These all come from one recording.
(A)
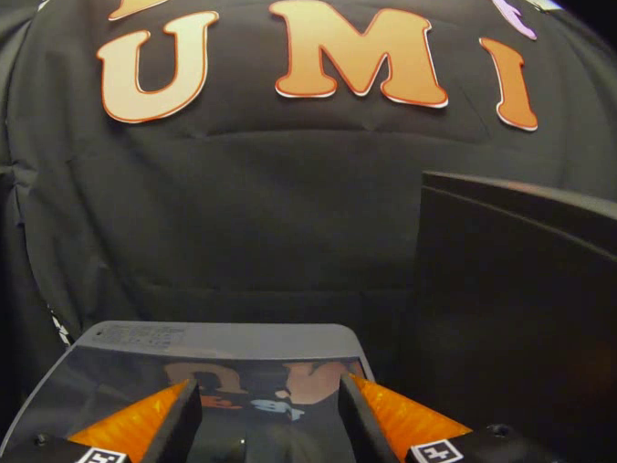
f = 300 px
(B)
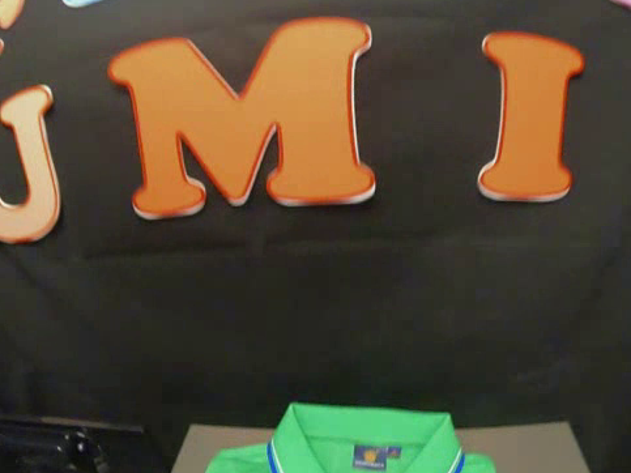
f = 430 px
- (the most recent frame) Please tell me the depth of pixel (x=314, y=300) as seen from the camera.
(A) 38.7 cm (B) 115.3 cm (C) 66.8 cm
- C
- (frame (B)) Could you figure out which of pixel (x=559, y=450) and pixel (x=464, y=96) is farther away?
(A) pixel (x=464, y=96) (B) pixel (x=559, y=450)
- A
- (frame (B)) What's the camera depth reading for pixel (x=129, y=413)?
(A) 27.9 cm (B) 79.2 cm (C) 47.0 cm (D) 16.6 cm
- B
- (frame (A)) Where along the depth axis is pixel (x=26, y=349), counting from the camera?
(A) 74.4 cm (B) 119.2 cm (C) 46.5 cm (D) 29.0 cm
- C
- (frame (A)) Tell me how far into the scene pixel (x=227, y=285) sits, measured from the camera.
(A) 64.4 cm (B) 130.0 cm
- A
